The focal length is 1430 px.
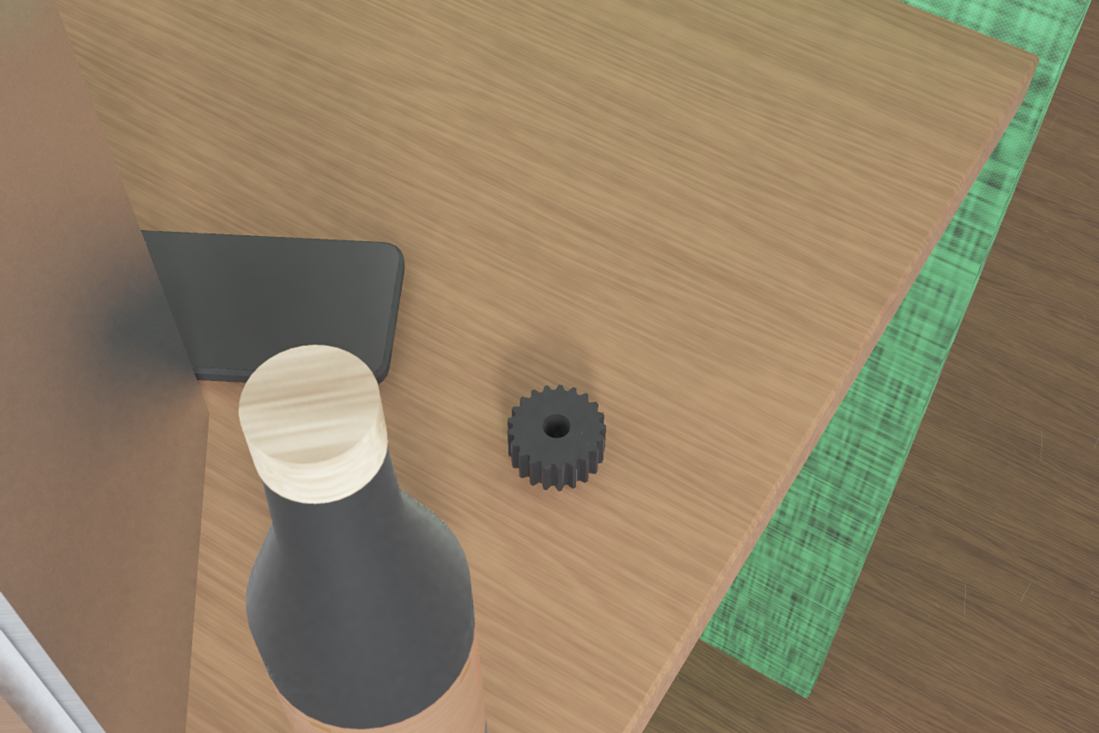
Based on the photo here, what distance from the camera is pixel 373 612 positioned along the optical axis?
1.148 ft

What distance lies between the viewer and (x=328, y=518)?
31.9 centimetres

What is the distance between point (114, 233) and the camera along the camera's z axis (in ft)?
1.467

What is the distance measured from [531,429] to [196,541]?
133 mm

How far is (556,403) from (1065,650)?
39.90 inches

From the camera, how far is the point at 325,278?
605 millimetres

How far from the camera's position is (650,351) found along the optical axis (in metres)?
0.593

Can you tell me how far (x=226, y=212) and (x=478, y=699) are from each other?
29.1cm

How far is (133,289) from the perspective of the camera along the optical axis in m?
0.467

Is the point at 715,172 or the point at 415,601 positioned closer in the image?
the point at 415,601

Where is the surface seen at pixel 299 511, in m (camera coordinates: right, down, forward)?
(-0.055, 0.032, 0.317)

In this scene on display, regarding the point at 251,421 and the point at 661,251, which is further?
the point at 661,251

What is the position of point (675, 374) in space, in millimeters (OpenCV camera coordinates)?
(51, 3, 587)

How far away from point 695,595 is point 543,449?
7.9 centimetres

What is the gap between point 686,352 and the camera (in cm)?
59.3

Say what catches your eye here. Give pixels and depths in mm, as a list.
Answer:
- bottle [352, 563]: 336 mm

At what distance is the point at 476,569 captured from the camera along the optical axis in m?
0.538

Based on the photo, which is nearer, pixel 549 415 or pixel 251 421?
pixel 251 421
